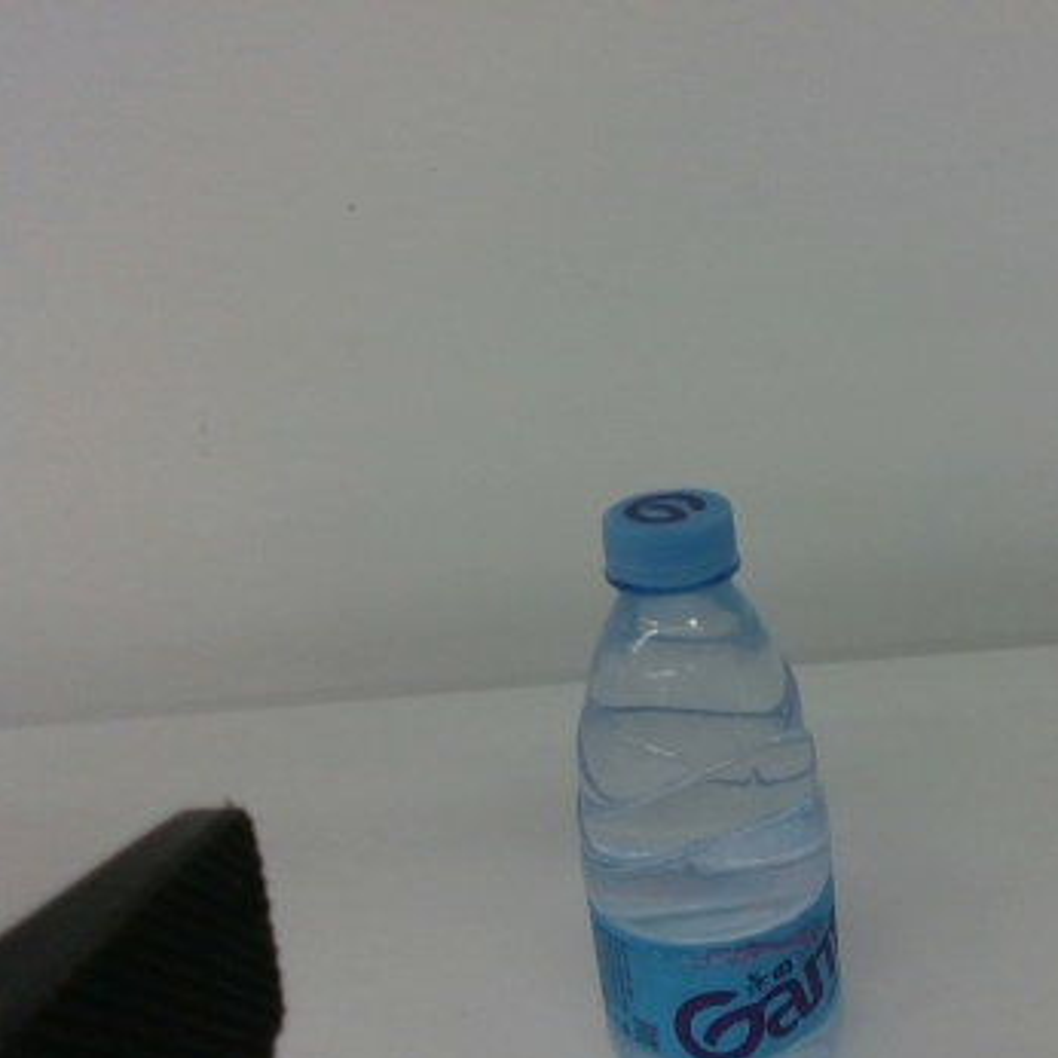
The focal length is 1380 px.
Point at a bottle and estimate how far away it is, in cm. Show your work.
Position in the image: (707, 854)
Endpoints: (578, 806), (821, 786)
Size in the image = sqrt((821 - 578)^2 + (806 - 786)^2) = 244 px
Real size: about 6.0 cm
Distance = focal length * real size / size in the image = 1380 * 6.0 / 244 = 33.9 cm
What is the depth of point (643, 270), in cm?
58.6
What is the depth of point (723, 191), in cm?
57.5
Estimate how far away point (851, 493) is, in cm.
62.6
